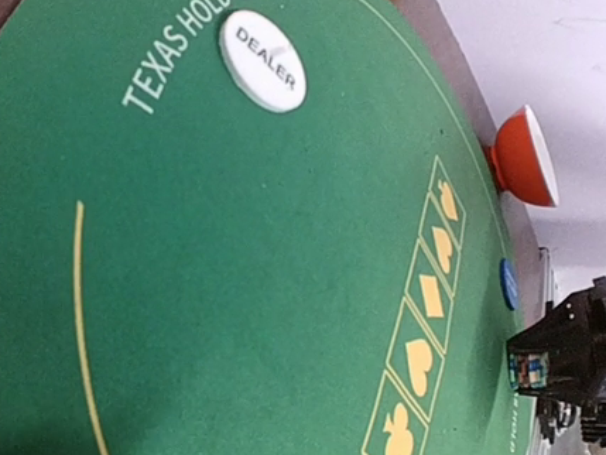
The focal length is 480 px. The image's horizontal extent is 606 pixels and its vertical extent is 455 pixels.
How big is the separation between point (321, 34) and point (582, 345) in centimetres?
29.6

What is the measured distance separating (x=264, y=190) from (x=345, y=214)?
0.172 ft

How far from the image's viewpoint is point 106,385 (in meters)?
0.10

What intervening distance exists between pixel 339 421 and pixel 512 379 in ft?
0.86

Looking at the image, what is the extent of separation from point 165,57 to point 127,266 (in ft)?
0.24

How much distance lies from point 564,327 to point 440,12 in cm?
37.4

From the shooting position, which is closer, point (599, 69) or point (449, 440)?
point (449, 440)

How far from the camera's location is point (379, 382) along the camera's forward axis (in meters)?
0.20

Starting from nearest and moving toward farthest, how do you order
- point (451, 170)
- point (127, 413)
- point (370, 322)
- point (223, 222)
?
point (127, 413), point (223, 222), point (370, 322), point (451, 170)

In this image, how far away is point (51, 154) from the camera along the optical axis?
10.9 centimetres

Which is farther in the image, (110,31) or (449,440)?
(449,440)

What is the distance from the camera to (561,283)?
0.71 metres

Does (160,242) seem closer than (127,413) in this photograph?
No

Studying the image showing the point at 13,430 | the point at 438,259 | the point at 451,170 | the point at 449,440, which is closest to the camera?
the point at 13,430

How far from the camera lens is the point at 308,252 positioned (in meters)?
0.18

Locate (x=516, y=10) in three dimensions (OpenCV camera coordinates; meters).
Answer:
(0.273, -0.280, 0.528)

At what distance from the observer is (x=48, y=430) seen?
0.09 m

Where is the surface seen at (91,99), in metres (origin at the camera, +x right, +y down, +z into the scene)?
(-0.059, -0.037, 0.122)

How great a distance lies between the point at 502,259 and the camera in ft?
1.38

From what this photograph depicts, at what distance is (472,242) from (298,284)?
22.4 centimetres

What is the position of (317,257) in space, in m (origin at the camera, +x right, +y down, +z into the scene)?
(0.006, 0.012, 0.186)

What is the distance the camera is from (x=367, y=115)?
0.846ft

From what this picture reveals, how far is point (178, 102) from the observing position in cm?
14.9
